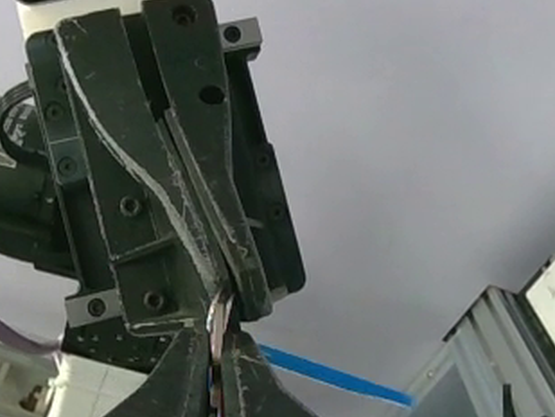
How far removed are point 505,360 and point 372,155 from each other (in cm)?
25.9

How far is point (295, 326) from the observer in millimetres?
831

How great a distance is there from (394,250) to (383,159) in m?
0.114

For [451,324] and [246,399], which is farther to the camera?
[451,324]

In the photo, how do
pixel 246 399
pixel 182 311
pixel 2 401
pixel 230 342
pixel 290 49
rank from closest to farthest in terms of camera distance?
pixel 246 399 → pixel 230 342 → pixel 182 311 → pixel 290 49 → pixel 2 401

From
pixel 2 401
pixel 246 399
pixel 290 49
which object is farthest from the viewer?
pixel 2 401

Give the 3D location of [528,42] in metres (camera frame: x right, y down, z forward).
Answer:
(0.230, -0.151, 0.674)

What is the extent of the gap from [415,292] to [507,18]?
31.0 centimetres

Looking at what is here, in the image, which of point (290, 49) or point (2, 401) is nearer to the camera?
point (290, 49)

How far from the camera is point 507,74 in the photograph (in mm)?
689

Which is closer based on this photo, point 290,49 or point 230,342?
point 230,342

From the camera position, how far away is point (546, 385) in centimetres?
68.3

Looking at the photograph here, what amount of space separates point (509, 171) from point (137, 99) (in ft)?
1.972

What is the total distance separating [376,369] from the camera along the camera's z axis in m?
0.872

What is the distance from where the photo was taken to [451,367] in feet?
2.726

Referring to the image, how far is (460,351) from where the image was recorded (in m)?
0.827

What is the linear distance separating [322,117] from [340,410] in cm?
40.7

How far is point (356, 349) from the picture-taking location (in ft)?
2.804

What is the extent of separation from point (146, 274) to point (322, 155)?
20.23 inches

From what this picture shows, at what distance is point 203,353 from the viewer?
12.8 cm

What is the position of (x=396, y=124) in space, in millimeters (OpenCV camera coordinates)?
(114, -81, 706)

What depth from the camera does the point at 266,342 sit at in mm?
845

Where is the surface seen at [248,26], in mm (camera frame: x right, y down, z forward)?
(-11, -64, 254)
